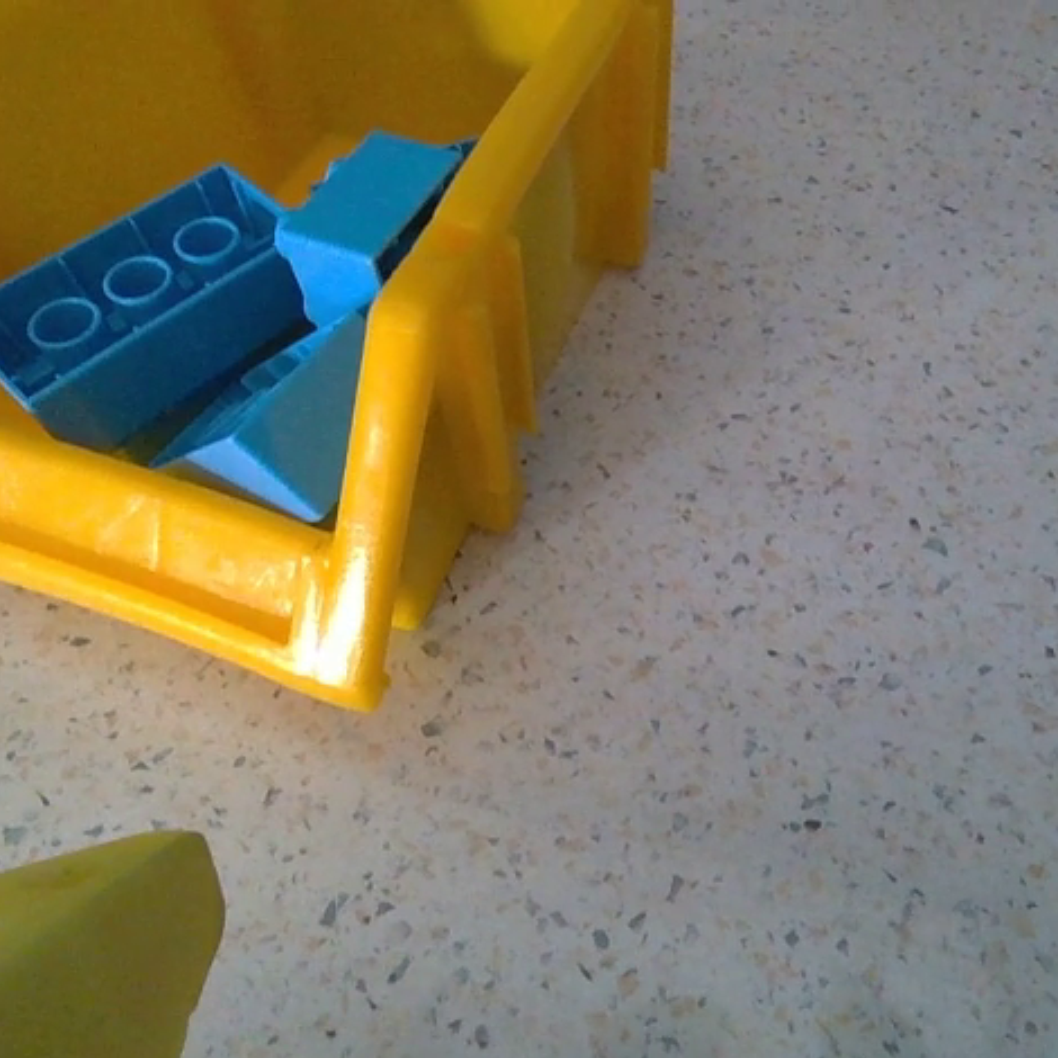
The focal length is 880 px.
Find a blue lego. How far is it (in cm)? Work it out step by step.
Location: (131, 320)
Edge pixels: (97, 235), (188, 399)
Span in the image = sqrt((188 - 97)^2 + (399 - 235)^2) = 188 px
Physical span ≈ 3.7 cm
Depth = focal length * physical span / span in the image = 880 * 3.7 / 188 = 17.3 cm
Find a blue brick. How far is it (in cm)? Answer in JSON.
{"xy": [361, 219], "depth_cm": 15.1}
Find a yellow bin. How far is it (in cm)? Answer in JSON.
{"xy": [61, 113], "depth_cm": 18.2}
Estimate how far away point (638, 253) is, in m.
0.23
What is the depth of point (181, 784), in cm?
16.7
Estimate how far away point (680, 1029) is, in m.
0.14
